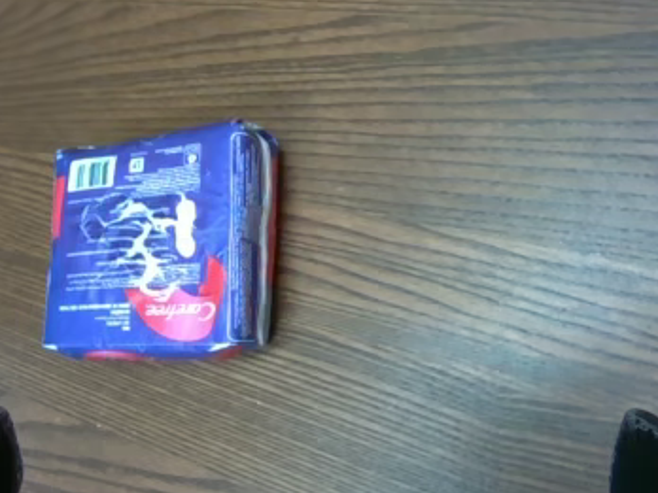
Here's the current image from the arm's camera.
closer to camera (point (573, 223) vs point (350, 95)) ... point (573, 223)
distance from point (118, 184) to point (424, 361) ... 7.5 inches
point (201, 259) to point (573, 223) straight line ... 7.4 inches
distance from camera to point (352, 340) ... 13.3 inches
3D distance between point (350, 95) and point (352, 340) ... 5.6 inches
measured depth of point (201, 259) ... 12.1 inches
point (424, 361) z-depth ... 12.7 inches
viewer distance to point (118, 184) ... 13.1 inches
